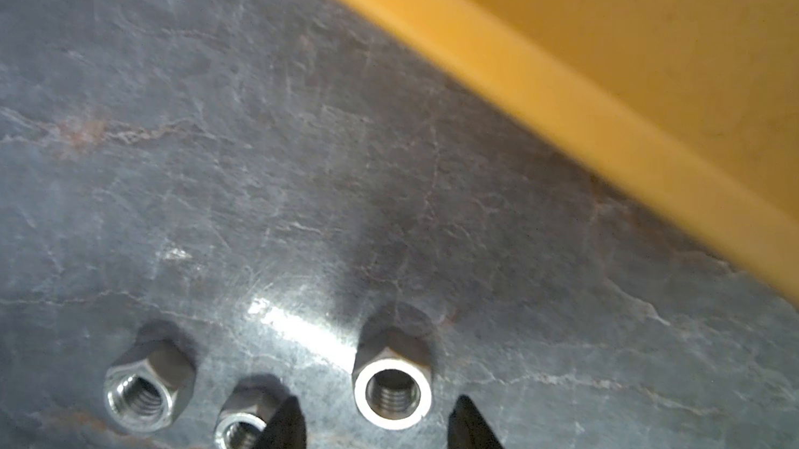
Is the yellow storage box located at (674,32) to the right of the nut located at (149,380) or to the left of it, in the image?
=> right
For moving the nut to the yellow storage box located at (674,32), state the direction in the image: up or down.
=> up
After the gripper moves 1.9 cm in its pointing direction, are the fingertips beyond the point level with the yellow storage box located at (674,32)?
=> no
